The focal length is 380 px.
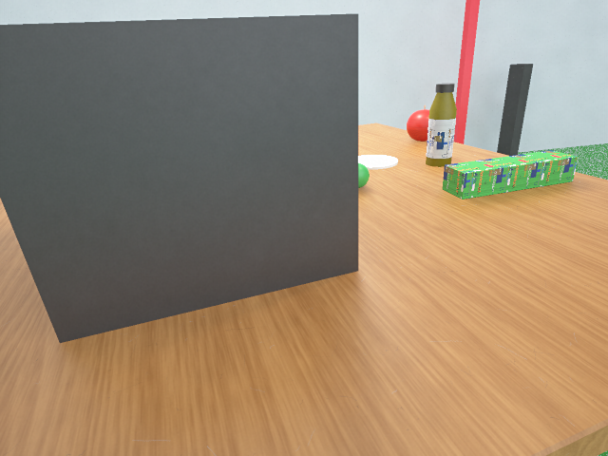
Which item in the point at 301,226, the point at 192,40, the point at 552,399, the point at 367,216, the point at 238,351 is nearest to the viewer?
the point at 552,399

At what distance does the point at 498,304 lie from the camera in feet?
1.01

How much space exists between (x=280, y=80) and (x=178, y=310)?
0.20 m

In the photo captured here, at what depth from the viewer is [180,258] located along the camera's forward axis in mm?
304

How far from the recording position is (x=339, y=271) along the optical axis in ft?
1.19

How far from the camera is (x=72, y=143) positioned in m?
0.25

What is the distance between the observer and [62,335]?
0.970 ft

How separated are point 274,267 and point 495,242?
0.24 meters

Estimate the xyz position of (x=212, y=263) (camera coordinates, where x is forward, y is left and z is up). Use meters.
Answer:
(0.315, 0.076, -0.030)

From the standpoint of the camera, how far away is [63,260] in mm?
275

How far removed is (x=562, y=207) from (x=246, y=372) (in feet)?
1.47

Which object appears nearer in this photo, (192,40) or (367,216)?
(192,40)

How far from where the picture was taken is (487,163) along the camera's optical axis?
54.5cm

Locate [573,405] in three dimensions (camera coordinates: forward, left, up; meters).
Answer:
(0.220, -0.156, -0.103)

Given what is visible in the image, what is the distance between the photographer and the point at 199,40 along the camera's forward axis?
252 millimetres

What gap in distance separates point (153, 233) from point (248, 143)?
0.327ft

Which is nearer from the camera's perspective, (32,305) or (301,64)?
(301,64)

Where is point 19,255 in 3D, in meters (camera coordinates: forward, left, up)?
(0.448, 0.336, -0.032)

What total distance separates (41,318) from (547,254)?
0.48 m

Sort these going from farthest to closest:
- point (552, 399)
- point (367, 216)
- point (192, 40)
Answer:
point (367, 216), point (192, 40), point (552, 399)

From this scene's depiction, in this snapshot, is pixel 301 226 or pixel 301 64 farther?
pixel 301 226

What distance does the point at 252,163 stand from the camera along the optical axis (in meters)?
0.29
